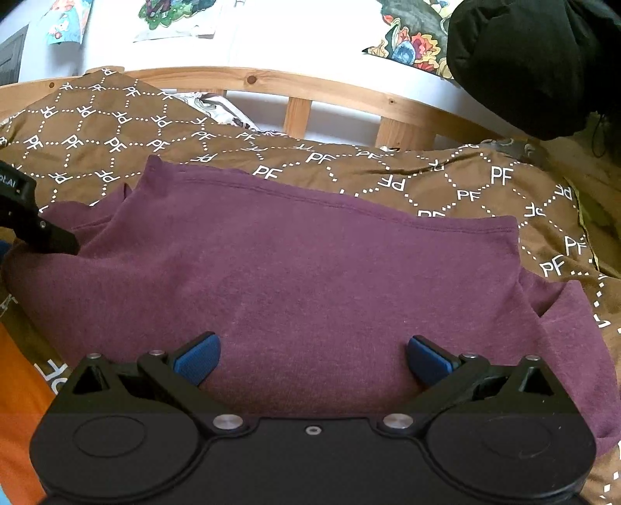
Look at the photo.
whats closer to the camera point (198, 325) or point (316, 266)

Point (198, 325).

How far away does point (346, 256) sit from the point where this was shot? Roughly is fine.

22cm.

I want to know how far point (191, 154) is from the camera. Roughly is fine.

37cm.

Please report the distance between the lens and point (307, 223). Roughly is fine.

24cm.

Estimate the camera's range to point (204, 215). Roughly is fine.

24cm.

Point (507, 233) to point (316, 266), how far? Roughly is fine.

19cm.

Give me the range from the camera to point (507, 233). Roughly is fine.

24cm.

